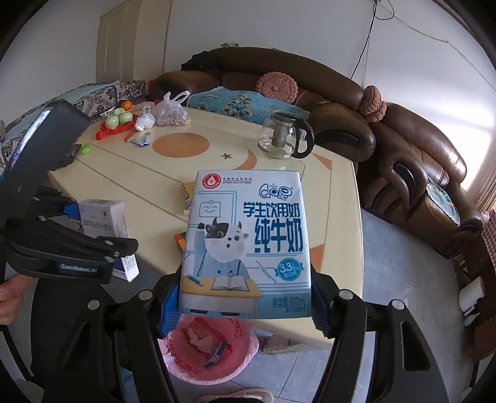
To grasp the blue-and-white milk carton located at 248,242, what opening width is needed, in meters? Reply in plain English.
The span of the blue-and-white milk carton located at 248,242 from edge to edge is 0.062 meters.

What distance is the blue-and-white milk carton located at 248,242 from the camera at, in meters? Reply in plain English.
The distance from the camera to the blue-and-white milk carton located at 248,242 is 0.092 meters.

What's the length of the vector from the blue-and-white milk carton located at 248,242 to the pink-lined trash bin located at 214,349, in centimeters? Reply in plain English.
From the blue-and-white milk carton located at 248,242 to the pink-lined trash bin located at 214,349 it is 65.2 centimeters.

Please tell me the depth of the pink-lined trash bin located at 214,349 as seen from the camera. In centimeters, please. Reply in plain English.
Along the camera's viewing axis, the pink-lined trash bin located at 214,349 is 52.7 centimeters out.

